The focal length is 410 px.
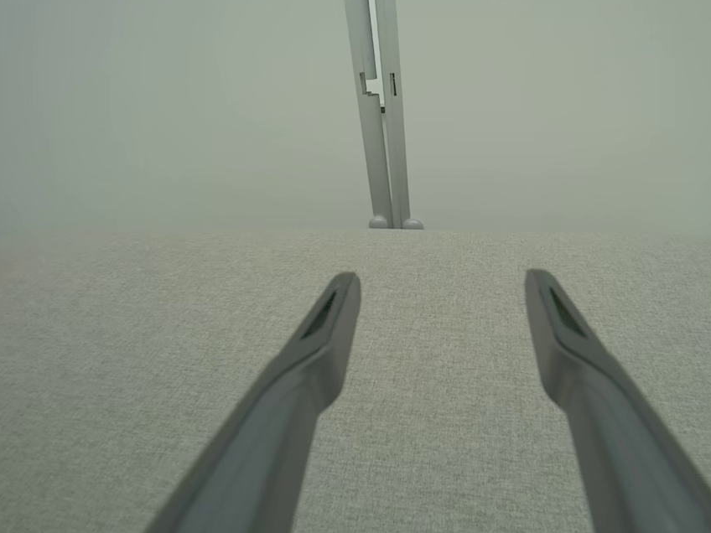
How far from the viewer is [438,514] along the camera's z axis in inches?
7.83

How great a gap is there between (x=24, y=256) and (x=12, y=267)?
0.03 m

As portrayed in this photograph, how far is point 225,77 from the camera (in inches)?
30.10

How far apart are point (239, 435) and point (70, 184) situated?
1.11 metres

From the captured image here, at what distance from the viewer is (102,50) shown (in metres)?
0.80

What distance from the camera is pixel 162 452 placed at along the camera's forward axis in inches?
10.18

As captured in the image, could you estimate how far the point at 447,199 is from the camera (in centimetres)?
75.3

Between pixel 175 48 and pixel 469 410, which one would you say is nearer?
pixel 469 410

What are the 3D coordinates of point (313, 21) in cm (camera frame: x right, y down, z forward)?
(-6.7, -39.9, 67.2)

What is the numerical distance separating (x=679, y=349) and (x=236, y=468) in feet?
1.01

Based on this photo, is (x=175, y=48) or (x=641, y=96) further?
(x=175, y=48)

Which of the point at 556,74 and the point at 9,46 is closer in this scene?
the point at 556,74

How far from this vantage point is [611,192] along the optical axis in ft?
2.14

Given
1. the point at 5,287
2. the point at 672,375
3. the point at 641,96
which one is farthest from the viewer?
the point at 641,96

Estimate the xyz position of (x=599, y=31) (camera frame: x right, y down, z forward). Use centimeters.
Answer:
(35.6, -34.8, 54.1)

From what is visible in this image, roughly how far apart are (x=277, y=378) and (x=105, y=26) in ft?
3.05

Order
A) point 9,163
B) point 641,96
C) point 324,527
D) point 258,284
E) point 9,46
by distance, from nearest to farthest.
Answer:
point 324,527 < point 258,284 < point 641,96 < point 9,46 < point 9,163

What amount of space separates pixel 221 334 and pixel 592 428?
0.31 meters

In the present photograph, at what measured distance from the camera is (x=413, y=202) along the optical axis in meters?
0.78

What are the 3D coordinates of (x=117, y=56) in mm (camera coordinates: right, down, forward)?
(-427, -382, 801)

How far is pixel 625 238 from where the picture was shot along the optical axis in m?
0.40

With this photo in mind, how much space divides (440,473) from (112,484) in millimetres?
178

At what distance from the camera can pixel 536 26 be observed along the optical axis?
56.5 cm
